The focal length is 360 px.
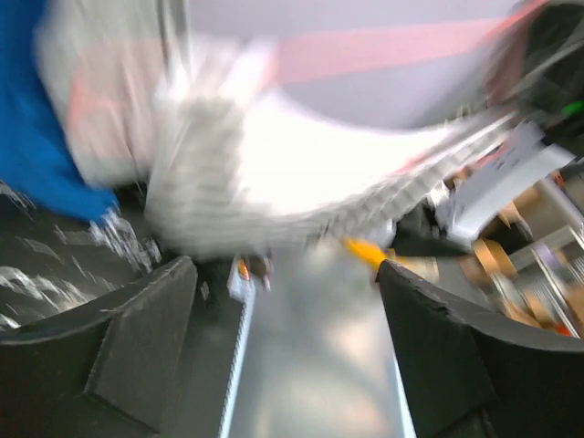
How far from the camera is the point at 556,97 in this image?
30.7 centimetres

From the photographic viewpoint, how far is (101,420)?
76 millimetres

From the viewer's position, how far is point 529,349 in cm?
6.1

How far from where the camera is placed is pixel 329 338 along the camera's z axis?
0.645 metres

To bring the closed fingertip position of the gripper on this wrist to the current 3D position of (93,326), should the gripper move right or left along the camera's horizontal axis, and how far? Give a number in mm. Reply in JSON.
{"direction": "left", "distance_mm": 42}

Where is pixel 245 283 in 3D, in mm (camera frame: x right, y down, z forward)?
(-79, 102, 597)

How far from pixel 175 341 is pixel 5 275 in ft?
1.270

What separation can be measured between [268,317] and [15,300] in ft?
1.112

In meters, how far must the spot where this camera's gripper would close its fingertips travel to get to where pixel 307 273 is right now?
0.576

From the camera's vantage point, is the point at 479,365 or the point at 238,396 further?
the point at 238,396

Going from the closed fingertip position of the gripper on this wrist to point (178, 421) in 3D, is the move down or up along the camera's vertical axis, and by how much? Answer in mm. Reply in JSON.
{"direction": "down", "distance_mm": 211}

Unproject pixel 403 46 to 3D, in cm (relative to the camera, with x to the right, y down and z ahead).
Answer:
(20.6, -32.9, 65.9)

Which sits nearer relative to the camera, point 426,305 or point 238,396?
point 426,305

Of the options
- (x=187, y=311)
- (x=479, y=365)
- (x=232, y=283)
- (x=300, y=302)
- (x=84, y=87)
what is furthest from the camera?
(x=300, y=302)

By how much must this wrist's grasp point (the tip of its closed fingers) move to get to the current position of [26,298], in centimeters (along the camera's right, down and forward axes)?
(-29.5, 6.6, 24.2)

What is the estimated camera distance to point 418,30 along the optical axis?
2.110 ft

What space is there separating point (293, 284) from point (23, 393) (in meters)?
0.625

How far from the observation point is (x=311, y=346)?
606 mm

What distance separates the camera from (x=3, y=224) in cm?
42.2

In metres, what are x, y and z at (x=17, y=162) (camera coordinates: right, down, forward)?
(-0.341, -0.074, 0.435)

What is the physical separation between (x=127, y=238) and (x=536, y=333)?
0.528 meters

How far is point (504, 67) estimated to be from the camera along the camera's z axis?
0.288 m

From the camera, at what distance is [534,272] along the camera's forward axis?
3.496m

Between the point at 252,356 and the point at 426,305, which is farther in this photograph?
the point at 252,356

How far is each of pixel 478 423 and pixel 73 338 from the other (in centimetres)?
8.6

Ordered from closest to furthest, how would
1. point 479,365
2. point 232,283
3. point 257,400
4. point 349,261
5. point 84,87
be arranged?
1. point 479,365
2. point 84,87
3. point 257,400
4. point 232,283
5. point 349,261

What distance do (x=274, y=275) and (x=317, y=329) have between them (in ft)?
0.409
